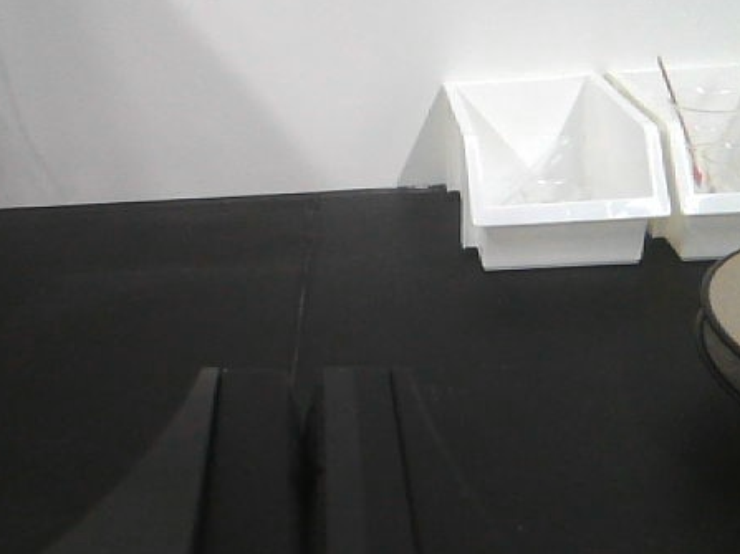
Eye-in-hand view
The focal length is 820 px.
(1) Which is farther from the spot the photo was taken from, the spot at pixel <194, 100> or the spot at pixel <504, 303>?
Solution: The spot at pixel <194, 100>, by depth.
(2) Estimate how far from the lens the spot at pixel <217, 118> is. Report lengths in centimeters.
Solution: Its depth is about 85.6 centimetres.
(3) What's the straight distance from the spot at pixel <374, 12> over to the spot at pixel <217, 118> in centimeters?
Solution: Around 19.9 centimetres, point to point.
